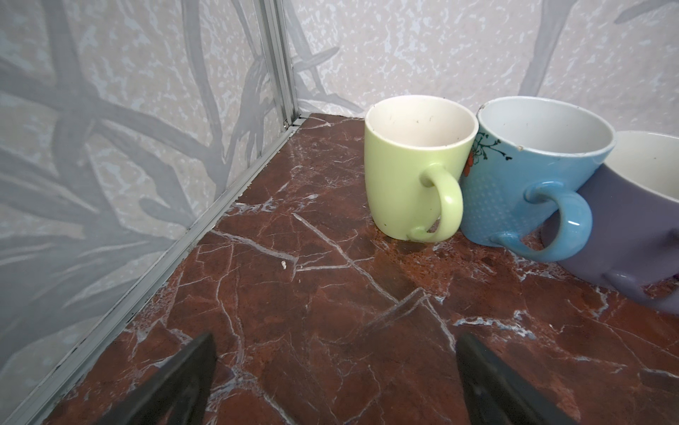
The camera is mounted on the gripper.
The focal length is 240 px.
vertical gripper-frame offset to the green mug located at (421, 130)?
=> Up by 5.1cm.
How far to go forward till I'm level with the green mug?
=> Approximately 16.5cm.
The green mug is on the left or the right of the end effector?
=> Right.
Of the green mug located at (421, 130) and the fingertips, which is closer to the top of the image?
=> The green mug located at (421, 130).
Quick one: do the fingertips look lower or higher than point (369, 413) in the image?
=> Higher.
